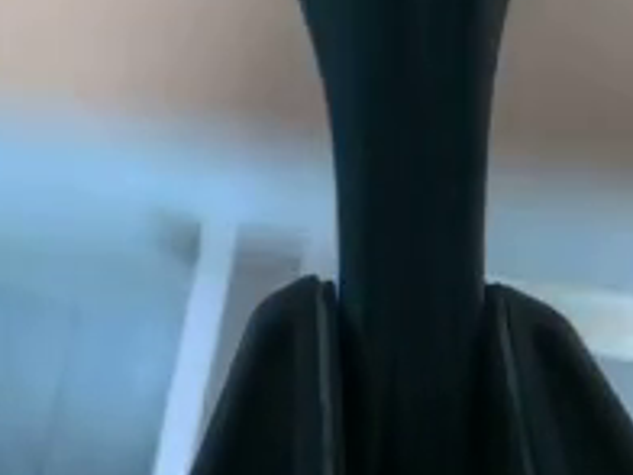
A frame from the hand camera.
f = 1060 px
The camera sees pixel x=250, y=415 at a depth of 4.2 in.
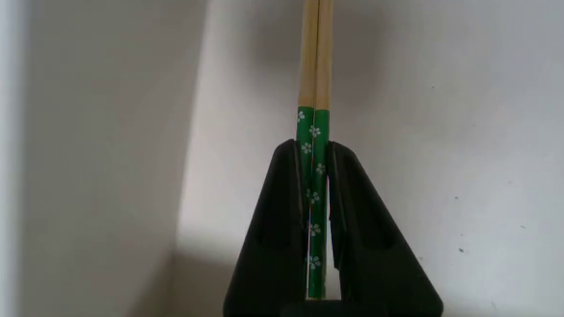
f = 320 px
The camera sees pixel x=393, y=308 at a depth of 2.6 in.
